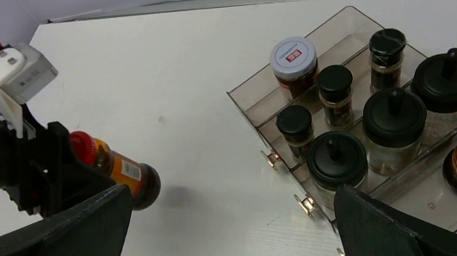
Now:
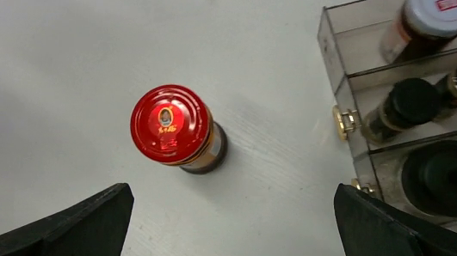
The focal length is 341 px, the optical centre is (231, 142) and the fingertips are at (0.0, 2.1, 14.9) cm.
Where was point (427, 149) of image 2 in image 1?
[312, 147]
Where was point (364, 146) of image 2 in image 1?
[286, 168]
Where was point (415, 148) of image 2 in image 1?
[308, 150]
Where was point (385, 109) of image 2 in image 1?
[283, 135]
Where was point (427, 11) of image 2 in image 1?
[282, 65]
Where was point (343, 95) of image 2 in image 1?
[261, 142]
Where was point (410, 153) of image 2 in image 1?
[309, 156]
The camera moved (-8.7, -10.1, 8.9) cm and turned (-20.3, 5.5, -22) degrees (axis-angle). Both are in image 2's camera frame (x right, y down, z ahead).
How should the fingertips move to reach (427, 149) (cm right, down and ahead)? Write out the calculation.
Same point in image 1: (312, 147)
Lens distortion: small
Without the rotation = (312, 147) rotated by (20.3, -5.5, 22) degrees = (297, 51)
Disparity in x = 297 - 427 = -130 px
Pixels from centre = 297 - 231 = 66 px
Depth = (focal length * move right - pixels from centre * move ahead) / disparity = (341 * (-8.7) - 66 * 8.9) / (-130) = (-2966.7 - 587.4) / (-130) = -3554.1 / (-130) = 27.3 cm
Right of the camera: about 15.9 cm
Down from the camera: about 0.6 cm
From the fingertips = (right, down, depth) - fingertips = (15.9, 0.6, 27.3) - (0.0, 2.1, 14.9) = (15.9, -1.5, 12.4) cm
Would the fingertips close on that exact spot? no
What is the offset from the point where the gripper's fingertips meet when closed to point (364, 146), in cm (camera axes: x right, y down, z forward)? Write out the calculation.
Same point in image 1: (286, 168)
Lens distortion: small
Without the rotation = (286, 168) rotated by (20.3, -5.5, 22) degrees = (264, 61)
Disparity in x = 264 - 364 = -100 px
Pixels from centre = 264 - 231 = 33 px
Depth = (focal length * move right - pixels from centre * move ahead) / disparity = (341 * (-8.7) - 33 * 8.9) / (-100) = (-2966.7 - 293.7) / (-100) = -3260.4 / (-100) = 32.6 cm
Right of the camera: about 12.9 cm
Down from the camera: about 0.4 cm
From the fingertips = (right, down, depth) - fingertips = (12.9, 0.4, 32.6) - (0.0, 2.1, 14.9) = (12.9, -1.7, 17.7) cm
Would the fingertips close on that exact spot? no
